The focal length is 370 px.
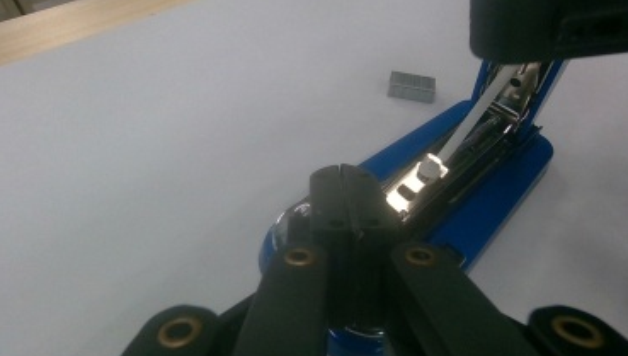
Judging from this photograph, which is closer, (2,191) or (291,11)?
(2,191)

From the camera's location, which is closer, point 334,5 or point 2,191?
point 2,191

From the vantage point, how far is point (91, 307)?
0.393 feet

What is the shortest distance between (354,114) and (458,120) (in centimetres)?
4.9

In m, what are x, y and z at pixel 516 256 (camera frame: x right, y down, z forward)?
(0.077, 0.030, 0.142)

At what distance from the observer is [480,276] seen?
136 millimetres

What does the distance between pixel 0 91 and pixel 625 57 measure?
36.5 cm

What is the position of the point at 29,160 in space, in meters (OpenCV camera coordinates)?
(-0.124, -0.007, 0.157)

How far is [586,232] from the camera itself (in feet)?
0.49

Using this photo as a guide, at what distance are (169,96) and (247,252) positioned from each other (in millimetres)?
102

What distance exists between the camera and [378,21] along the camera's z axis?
250 mm

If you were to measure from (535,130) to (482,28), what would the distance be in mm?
85

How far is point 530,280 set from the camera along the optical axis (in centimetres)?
13.6

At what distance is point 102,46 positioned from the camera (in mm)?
214

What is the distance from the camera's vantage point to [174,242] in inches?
5.39

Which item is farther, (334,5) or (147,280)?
(334,5)

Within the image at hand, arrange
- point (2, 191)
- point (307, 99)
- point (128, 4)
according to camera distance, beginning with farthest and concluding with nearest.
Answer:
point (128, 4), point (307, 99), point (2, 191)

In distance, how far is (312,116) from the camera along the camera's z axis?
18.6 centimetres

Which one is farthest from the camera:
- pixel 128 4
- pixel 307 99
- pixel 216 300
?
pixel 128 4

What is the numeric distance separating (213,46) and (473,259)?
0.18 metres

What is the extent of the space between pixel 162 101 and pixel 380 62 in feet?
0.41

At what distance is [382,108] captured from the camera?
19.3cm

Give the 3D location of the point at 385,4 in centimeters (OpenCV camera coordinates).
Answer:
(5.2, -12.6, 26.7)
